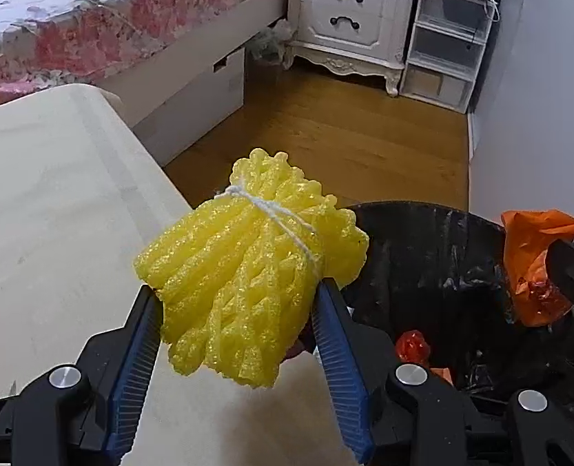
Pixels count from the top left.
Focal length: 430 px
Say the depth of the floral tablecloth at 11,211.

21.8 centimeters

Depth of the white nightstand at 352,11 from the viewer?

153.5 centimeters

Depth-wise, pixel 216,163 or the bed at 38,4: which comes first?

The bed at 38,4

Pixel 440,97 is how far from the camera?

169.8 centimeters

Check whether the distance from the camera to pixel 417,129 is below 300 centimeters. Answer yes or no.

Yes

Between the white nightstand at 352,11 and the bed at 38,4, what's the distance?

127.5 centimeters

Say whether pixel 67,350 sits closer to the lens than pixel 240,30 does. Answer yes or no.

Yes

